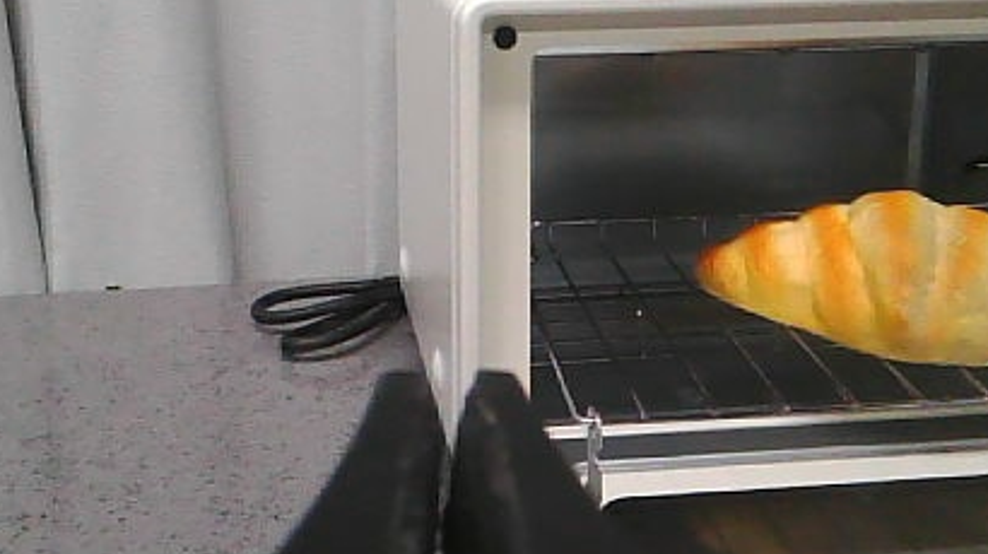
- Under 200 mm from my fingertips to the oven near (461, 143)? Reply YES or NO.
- NO
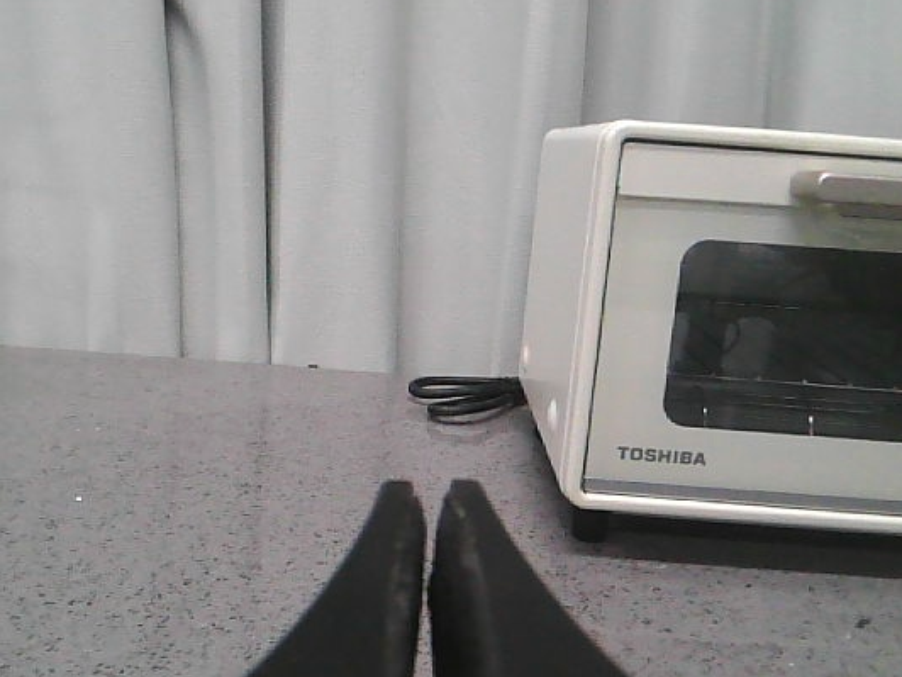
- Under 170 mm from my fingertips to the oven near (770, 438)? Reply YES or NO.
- NO
